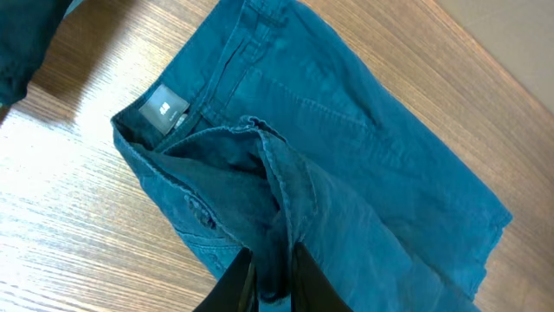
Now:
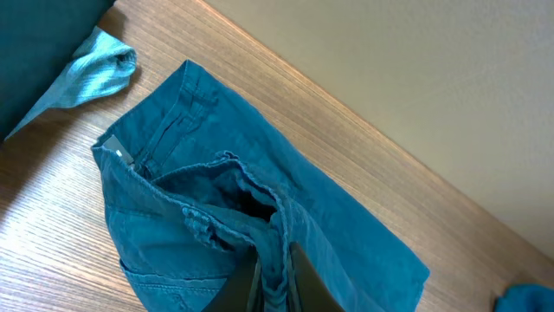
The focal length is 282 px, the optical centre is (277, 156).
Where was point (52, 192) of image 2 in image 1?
[121, 77]
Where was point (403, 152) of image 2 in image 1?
[500, 68]
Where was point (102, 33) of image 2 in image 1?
out of view
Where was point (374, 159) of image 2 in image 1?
[463, 74]
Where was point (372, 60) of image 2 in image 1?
out of view
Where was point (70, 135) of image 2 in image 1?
[133, 15]
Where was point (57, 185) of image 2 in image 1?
[124, 70]
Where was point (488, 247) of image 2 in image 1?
out of view
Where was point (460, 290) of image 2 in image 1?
[537, 229]
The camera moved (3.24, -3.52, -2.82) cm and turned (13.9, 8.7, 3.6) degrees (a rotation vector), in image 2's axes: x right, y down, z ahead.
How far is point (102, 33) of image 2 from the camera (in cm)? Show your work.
In image 1: out of view, so can't triangulate
Estimated depth ≈ 28.7 cm
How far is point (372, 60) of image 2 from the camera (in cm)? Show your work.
In image 1: out of view, so can't triangulate
Estimated depth ≈ 39.9 cm
